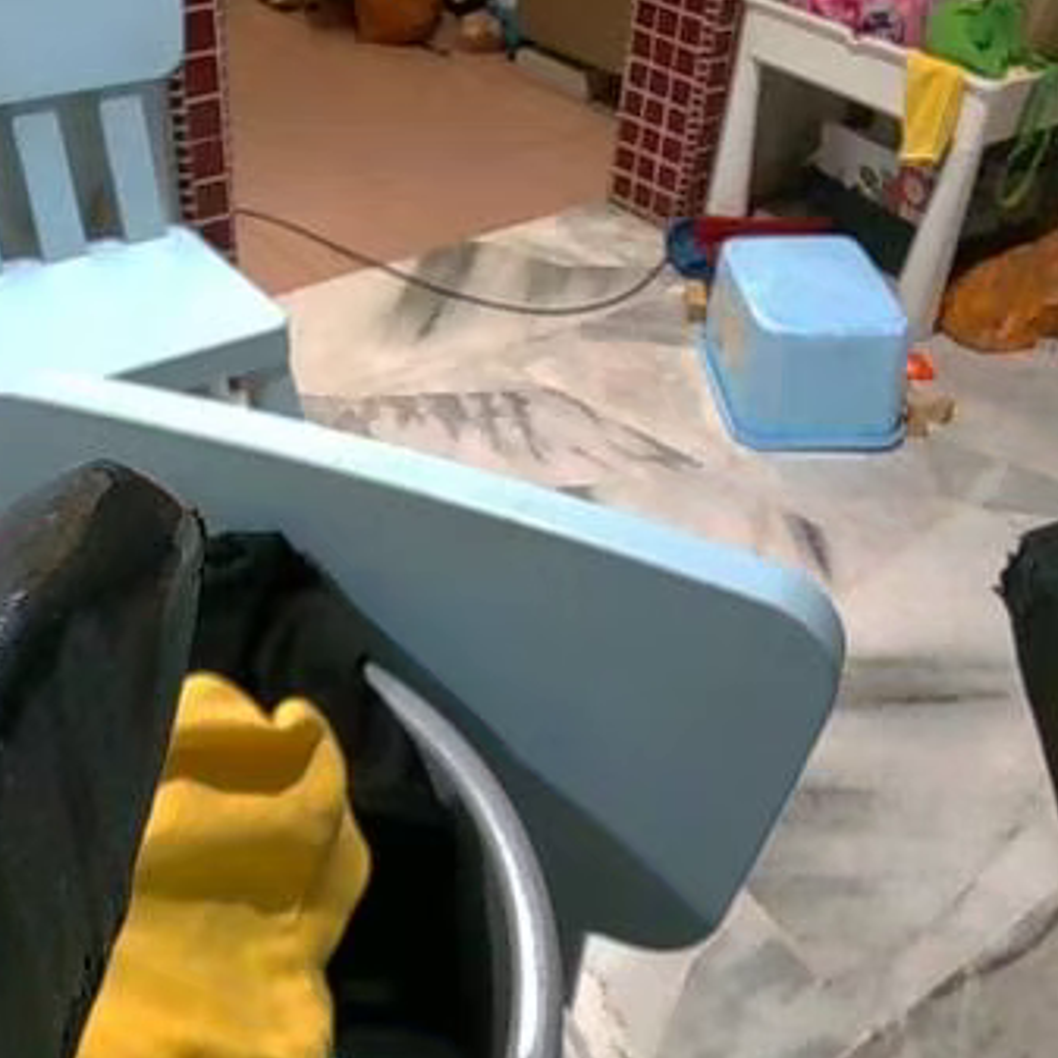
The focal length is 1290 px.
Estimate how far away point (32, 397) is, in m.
0.522
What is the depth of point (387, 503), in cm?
48.3
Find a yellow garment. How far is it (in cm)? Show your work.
Pixel: (933, 86)
Opposite edges: (929, 163), (937, 56)
Size in the image = √((937 - 929)² + (163 - 56)²) = 107 px
Actual size ≈ 13.7 cm
Depth = focal length · actual size / size in the image = 1290 · 13.7 / 107 = 165.2 cm
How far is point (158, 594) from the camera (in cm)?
9.0
